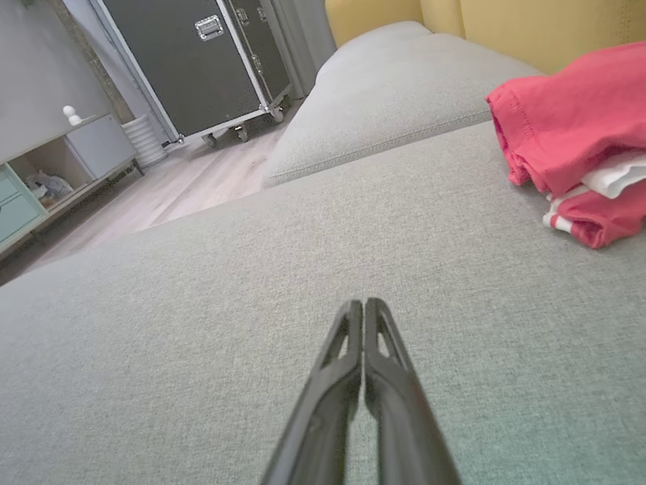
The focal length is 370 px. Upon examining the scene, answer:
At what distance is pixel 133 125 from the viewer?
10.399 feet

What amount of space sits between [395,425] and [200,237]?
35.2 centimetres

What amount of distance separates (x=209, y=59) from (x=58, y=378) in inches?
103.51

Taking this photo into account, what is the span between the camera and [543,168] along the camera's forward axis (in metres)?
0.202

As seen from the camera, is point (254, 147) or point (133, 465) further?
point (254, 147)

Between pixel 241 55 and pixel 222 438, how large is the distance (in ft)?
8.766

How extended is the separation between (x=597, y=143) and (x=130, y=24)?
2927 mm

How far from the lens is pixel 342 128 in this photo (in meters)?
0.678

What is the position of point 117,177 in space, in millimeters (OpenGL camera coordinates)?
(-1657, 517, -3213)

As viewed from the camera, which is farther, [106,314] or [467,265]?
[106,314]

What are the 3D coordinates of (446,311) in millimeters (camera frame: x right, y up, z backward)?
(65, -36, -188)

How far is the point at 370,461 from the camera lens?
14.5 cm

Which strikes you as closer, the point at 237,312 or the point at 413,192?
the point at 237,312

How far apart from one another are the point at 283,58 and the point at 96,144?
65.77 inches

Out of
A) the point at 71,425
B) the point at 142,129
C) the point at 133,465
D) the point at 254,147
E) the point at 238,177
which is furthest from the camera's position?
the point at 142,129

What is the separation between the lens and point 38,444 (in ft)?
0.743

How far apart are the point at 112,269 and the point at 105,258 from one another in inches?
2.35

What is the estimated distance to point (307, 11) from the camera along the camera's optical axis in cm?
330.8

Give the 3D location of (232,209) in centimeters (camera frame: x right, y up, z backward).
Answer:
(-10.1, 3.7, -43.9)

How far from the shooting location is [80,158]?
2.554 metres

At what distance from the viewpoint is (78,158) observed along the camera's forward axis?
8.356 feet

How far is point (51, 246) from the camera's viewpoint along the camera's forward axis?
2248mm

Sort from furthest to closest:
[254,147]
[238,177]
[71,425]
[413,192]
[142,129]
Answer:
1. [142,129]
2. [254,147]
3. [238,177]
4. [413,192]
5. [71,425]
